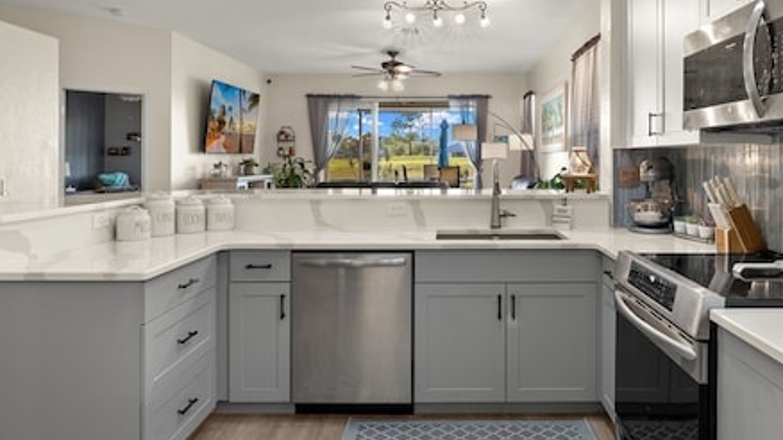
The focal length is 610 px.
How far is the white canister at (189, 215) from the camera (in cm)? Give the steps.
Edge pixels: (190, 196), (190, 233)
Real span: about 20.2 cm
Apparent span = 233 - 196 = 37 px
Distance from the camera = focal length * real span / apparent span = 610 * 20.2 / 37 = 333.0 cm
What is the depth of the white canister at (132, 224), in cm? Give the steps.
Edge pixels: (114, 224), (151, 224)
Real span: about 17.6 cm
Apparent span = 151 - 114 = 37 px
Distance from the camera = focal length * real span / apparent span = 610 * 17.6 / 37 = 290.2 cm
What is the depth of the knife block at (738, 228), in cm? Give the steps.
Edge pixels: (741, 203), (741, 254)
Real span: about 20.7 cm
Apparent span = 254 - 203 = 51 px
Distance from the camera = focal length * real span / apparent span = 610 * 20.7 / 51 = 247.6 cm
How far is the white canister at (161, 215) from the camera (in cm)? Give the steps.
Edge pixels: (159, 193), (159, 237)
Real span: about 22.7 cm
Apparent span = 237 - 193 = 44 px
Distance from the camera = focal length * real span / apparent span = 610 * 22.7 / 44 = 314.7 cm
